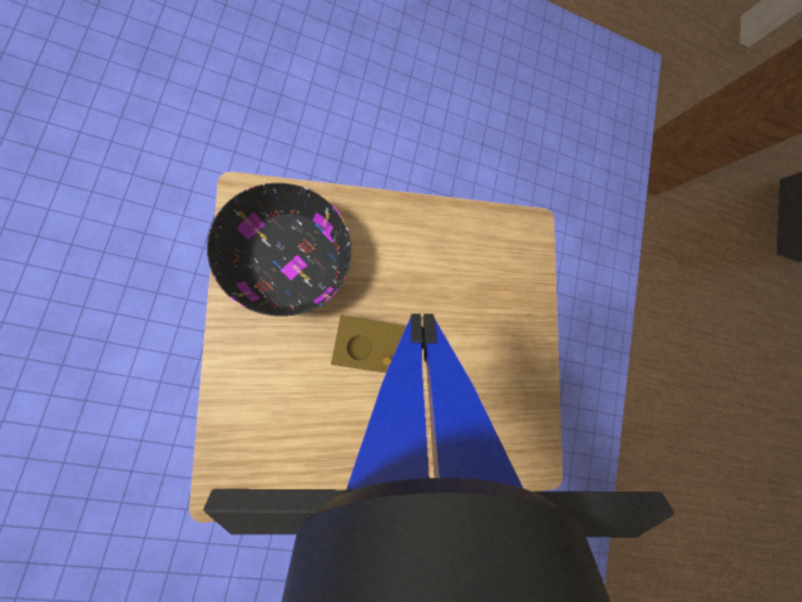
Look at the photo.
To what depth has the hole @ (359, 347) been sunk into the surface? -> 10 mm
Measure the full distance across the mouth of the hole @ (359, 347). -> 29 mm
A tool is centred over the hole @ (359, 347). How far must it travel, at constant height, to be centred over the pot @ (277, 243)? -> 135 mm
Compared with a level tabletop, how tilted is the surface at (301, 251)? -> 0°
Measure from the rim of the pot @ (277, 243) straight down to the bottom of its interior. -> 54 mm
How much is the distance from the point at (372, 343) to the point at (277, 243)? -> 168 mm
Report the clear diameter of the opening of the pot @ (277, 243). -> 142 mm
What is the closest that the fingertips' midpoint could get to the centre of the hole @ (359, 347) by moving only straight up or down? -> 28 mm
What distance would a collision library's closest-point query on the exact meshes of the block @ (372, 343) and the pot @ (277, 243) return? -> 22 mm
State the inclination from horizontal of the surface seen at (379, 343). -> 1°
